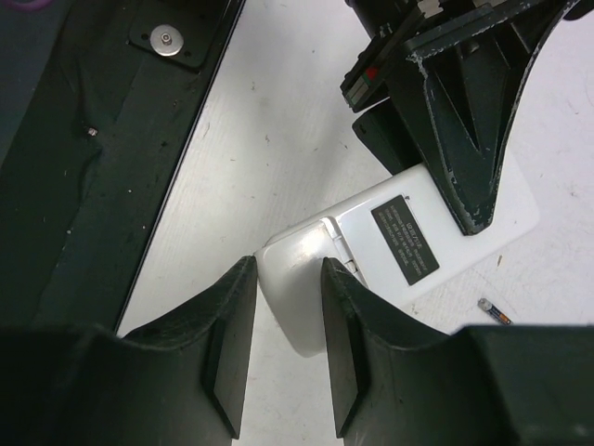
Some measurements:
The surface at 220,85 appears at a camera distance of 349 mm.
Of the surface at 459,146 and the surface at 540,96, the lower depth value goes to the surface at 459,146.
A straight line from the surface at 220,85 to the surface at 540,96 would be 362 mm long.
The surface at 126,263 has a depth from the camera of 324 mm.
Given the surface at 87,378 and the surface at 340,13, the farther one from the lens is the surface at 340,13.
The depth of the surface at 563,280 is 409 mm.
